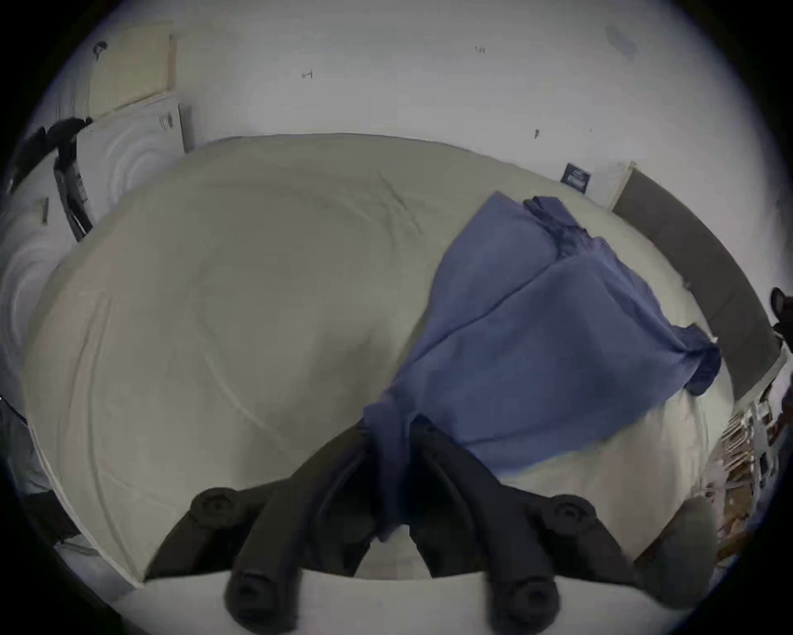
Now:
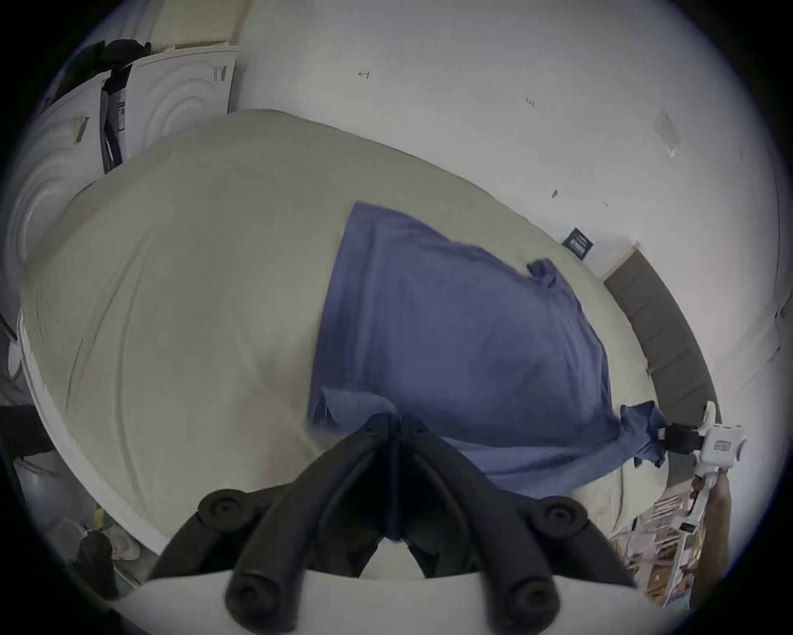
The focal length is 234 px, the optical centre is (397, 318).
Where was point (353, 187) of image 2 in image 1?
[324, 165]
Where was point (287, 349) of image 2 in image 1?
[266, 339]
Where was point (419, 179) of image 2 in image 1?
[394, 148]
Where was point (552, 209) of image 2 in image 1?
[538, 150]
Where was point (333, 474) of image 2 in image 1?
on the gripper
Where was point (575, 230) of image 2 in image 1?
[568, 165]
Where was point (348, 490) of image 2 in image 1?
on the gripper
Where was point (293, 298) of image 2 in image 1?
[267, 277]
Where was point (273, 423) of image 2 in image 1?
[261, 451]
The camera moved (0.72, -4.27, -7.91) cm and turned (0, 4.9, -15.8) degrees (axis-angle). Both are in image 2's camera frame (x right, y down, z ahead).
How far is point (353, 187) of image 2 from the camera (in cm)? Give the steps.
Match in image 1: (324, 165)
Lens distortion: too large to triangulate
Depth by eye ~ 43.2 cm
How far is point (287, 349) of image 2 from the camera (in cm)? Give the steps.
Match in image 1: (266, 339)
Lens distortion: too large to triangulate
Depth by eye ~ 21.4 cm
